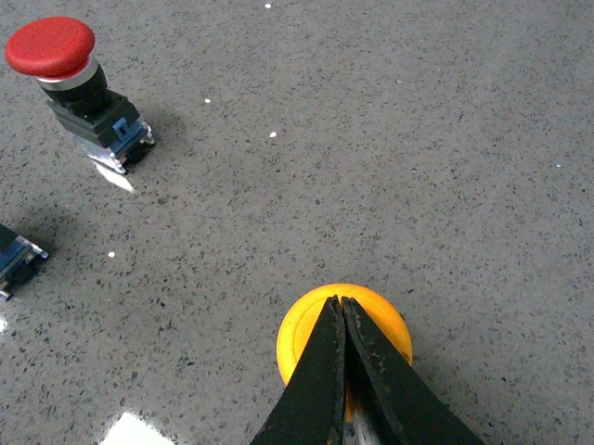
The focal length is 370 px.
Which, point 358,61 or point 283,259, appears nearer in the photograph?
point 283,259

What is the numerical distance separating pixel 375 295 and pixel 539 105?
0.215m

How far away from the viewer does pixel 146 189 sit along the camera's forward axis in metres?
0.216

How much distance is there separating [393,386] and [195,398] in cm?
12.5

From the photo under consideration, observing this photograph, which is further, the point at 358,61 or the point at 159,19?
the point at 159,19

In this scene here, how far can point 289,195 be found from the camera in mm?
212

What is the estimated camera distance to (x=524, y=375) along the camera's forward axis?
0.166 metres

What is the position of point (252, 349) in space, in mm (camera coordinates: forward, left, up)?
(173, 21, -58)

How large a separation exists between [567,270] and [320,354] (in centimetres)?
17.5

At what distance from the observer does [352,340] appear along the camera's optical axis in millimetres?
81

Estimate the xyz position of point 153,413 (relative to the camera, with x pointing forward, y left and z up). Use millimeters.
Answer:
(162, 63, -82)

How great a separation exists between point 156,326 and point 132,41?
0.728ft

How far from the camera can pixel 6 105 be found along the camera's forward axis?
249 millimetres

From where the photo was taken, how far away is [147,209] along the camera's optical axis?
0.210 meters

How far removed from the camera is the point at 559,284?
0.606ft

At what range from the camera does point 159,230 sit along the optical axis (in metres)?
0.203

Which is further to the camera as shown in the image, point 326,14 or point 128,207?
point 326,14
